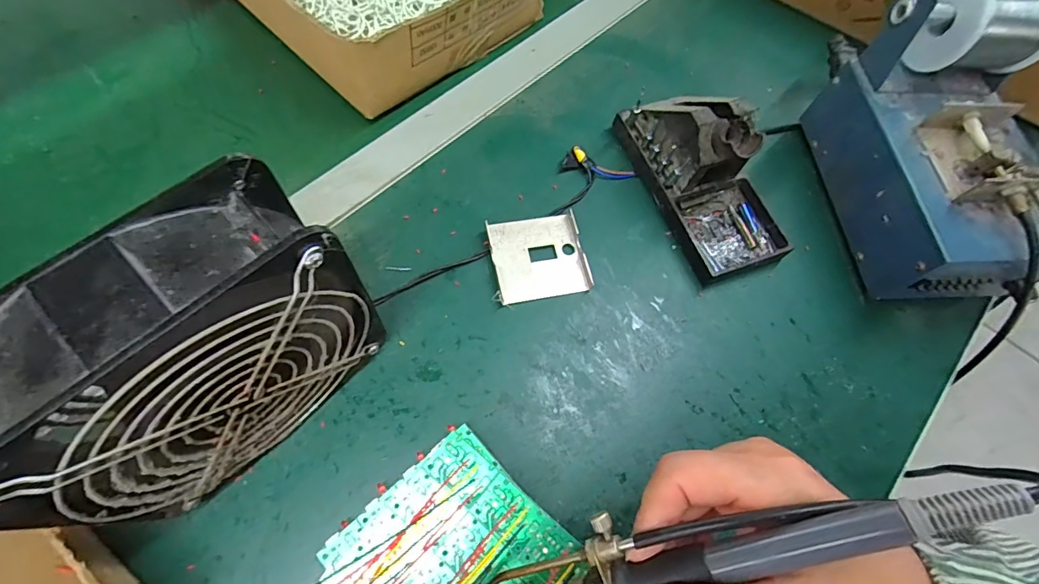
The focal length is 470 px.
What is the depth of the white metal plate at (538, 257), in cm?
34.9
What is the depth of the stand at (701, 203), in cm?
35.6
